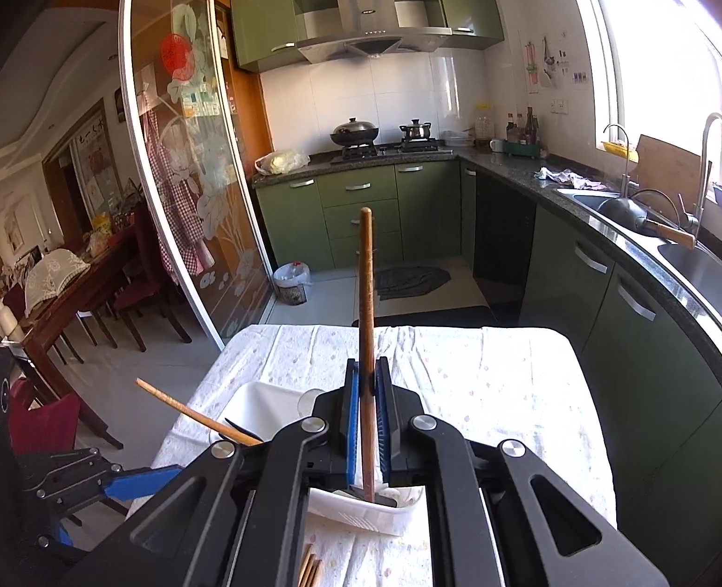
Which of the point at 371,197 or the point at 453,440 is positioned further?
the point at 371,197

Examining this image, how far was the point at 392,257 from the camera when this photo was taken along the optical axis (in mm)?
1943

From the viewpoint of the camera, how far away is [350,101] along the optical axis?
70.87 inches

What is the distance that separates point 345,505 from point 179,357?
1.856 m

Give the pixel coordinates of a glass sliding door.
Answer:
[188,187]

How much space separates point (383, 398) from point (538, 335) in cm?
40.7

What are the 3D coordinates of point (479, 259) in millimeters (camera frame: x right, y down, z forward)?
(670, -196, 1520)

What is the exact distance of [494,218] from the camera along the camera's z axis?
3.926 feet

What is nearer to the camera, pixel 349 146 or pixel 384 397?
pixel 384 397

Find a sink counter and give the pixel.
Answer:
(644, 234)

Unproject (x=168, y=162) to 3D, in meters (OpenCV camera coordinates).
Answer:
(-0.785, -0.539, 0.890)

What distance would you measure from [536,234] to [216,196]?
1437mm

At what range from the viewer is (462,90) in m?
1.714

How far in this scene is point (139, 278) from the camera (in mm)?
1552

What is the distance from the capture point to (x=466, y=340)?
415 mm

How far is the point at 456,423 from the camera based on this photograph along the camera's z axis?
0.994 ft

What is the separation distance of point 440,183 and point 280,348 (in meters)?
1.526

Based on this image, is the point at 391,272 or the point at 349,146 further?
the point at 391,272

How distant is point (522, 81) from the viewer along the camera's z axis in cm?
124.9
